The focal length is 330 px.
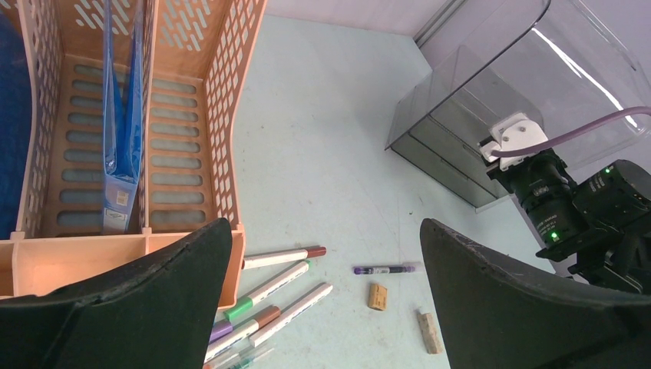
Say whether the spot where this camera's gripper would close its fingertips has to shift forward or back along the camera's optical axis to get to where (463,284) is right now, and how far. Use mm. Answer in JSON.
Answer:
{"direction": "back", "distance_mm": 48}

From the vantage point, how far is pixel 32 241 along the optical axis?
0.761 feet

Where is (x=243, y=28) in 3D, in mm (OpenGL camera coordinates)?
(-82, 155, -323)

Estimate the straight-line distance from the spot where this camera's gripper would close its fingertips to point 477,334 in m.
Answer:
0.076

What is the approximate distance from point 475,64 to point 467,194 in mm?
266

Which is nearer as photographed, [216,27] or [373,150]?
[216,27]

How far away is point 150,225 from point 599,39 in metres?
0.684

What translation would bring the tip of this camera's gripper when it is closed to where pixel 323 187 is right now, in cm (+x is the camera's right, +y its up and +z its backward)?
(-0.4, 1.5, -36.0)

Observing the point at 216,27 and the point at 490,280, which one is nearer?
the point at 490,280

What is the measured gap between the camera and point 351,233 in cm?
49.9

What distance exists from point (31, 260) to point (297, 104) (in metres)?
0.410

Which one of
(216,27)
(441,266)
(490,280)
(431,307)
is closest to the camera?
(490,280)

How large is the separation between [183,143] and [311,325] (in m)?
0.279

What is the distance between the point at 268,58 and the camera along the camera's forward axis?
574 mm

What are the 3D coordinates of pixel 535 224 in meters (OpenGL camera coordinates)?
(0.261, -0.048, -0.410)

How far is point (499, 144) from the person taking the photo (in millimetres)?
412

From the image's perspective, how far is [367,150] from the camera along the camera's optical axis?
0.602 m

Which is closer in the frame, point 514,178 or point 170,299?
point 170,299

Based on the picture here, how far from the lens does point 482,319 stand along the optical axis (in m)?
0.090

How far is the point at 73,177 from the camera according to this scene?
1.109 ft

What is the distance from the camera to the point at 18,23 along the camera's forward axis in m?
0.329

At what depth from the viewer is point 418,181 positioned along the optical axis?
63.9 cm

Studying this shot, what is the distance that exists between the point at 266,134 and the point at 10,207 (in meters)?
0.298

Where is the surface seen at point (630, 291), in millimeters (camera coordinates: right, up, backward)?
(318, -111, -344)

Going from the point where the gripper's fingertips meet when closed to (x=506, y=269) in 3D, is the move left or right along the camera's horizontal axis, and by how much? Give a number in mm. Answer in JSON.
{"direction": "right", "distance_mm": 48}

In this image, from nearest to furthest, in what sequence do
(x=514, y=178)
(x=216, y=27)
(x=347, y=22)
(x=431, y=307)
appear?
(x=216, y=27)
(x=514, y=178)
(x=431, y=307)
(x=347, y=22)

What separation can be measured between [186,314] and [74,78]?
40.9 centimetres
